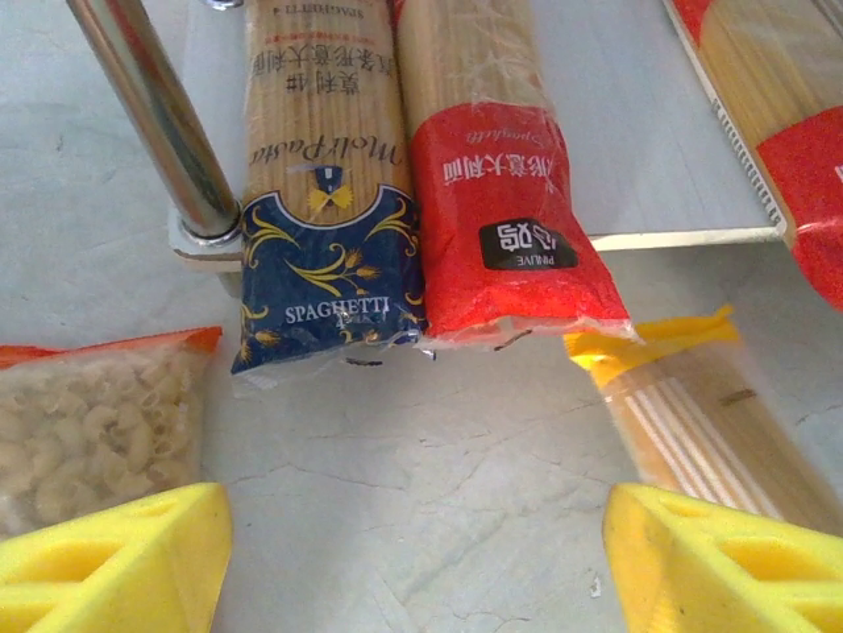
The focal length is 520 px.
### The red spaghetti pack at (514, 269): how far above or below the gripper axis, as the wrist camera sees it in meters?
0.003m up.

### Would the gripper still be short of the red spaghetti pack at (514, 269) after advancing 0.27m in the direction it points?
Nope.

### Looking down from my wrist, is the red spaghetti pack at (514, 269) off to my left?
Nope.

